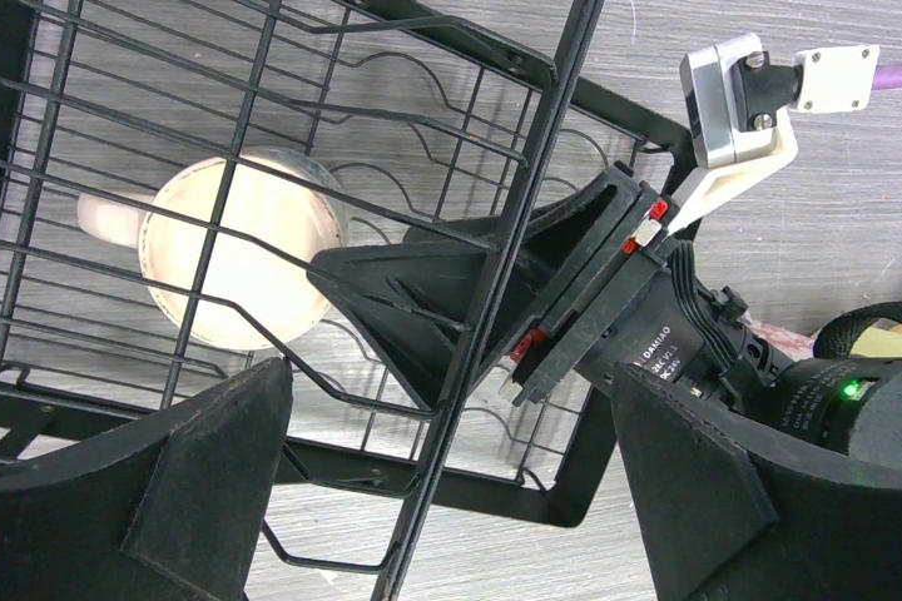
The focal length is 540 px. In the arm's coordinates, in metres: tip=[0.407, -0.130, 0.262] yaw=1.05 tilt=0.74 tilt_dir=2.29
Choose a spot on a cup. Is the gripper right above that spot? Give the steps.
Cup: pixel (277, 212)
Where the gripper would land: (415, 329)
Error right in the picture ~ -0.046 m
Error up in the picture ~ 0.042 m
Picture right, in the arm's axes = (cos(yaw), sin(yaw)) = (cos(1.05), sin(1.05)) = (0.498, 0.867)
Picture up, in the arm's axes = (-sin(yaw), cos(yaw)) = (-0.867, 0.498)
Move = error right * picture right + error up * picture up = -0.046 * (0.498, 0.867) + 0.042 * (-0.867, 0.498) = (-0.059, -0.019) m
Target = tip + move = (0.407, -0.130) + (-0.059, -0.019) = (0.348, -0.149) m
Distance to move = sqrt((-0.059)**2 + (-0.019)**2) = 0.062 m
Lined up (within 0.02 m)? 0.062 >= 0.02, so no
